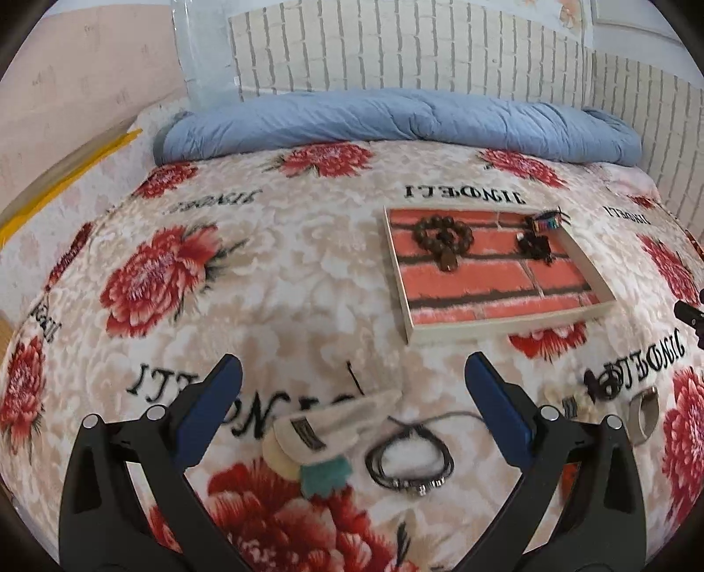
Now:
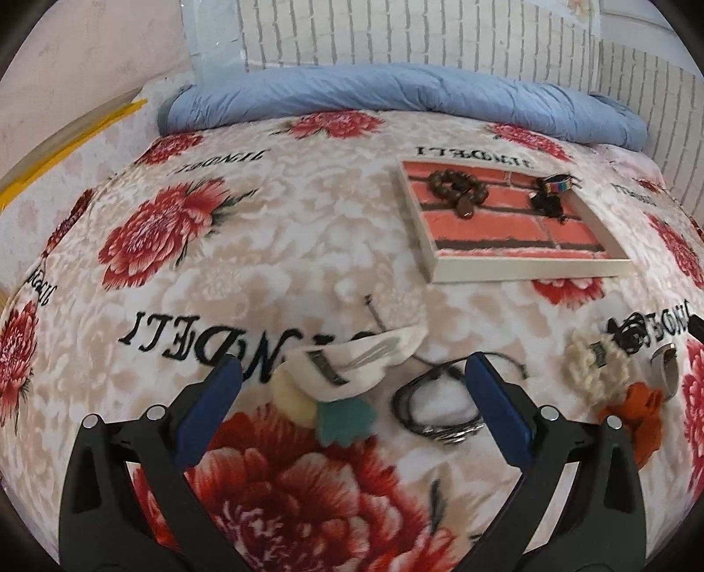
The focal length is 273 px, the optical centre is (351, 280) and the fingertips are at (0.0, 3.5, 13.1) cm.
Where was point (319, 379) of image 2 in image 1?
[302, 445]
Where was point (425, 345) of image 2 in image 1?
[399, 407]
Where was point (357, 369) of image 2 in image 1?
[337, 433]
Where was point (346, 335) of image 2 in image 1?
[329, 398]
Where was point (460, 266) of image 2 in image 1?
[436, 332]
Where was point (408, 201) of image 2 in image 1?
[392, 256]
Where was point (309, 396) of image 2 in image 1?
[294, 460]
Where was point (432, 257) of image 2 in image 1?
[409, 324]
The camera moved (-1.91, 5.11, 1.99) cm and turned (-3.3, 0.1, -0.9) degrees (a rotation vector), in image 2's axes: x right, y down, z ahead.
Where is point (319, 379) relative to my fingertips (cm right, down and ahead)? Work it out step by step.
In image 1: (302, 445)
Lens distortion: too large to triangulate
Depth by eye: about 15.9 cm
Right of the camera: about -2.0 cm
Down from the camera: about 6.1 cm
Offset = (right, down, depth) - fingertips = (-2.0, 6.1, 15.9) - (0.0, 3.5, 13.1) = (-2.0, 2.6, 2.8) cm
Between the fingers? no
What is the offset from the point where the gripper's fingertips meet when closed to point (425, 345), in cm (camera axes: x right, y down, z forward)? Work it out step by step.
In image 1: (399, 407)
Lens distortion: too large to triangulate
Depth by eye: about 21.7 cm
Right of the camera: about 6.1 cm
Down from the camera: about 5.4 cm
Offset = (right, down, depth) - fingertips = (6.1, 5.4, 21.7) - (0.0, 3.5, 13.1) = (6.1, 1.9, 8.6) cm
Between the fingers? no
